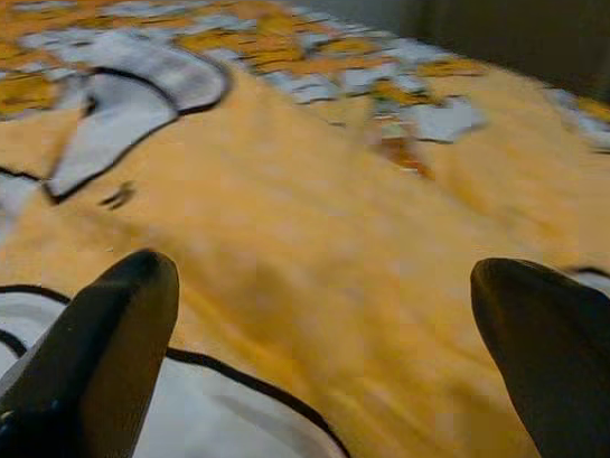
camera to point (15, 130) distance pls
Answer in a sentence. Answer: Looking through the camera, point (15, 130) is about 15.4 inches away.
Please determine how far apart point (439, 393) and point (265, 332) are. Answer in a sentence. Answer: In the real scene, point (439, 393) and point (265, 332) are separated by 3.6 inches, point to point.
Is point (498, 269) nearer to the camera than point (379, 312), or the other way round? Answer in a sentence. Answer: Out of point (379, 312) and point (498, 269), closest to the camera is point (498, 269).
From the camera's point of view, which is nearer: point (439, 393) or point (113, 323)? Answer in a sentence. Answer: Point (439, 393) and point (113, 323) differ in depth, and the closer of them is point (113, 323).
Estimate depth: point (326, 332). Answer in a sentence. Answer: In camera coordinates, point (326, 332) has a depth of 8.9 inches.
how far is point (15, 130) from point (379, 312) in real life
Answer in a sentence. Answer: The 3D distance between point (379, 312) and point (15, 130) comes to 14.2 inches.
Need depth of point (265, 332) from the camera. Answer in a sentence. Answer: Point (265, 332) appears at a camera distance of 9.5 inches.
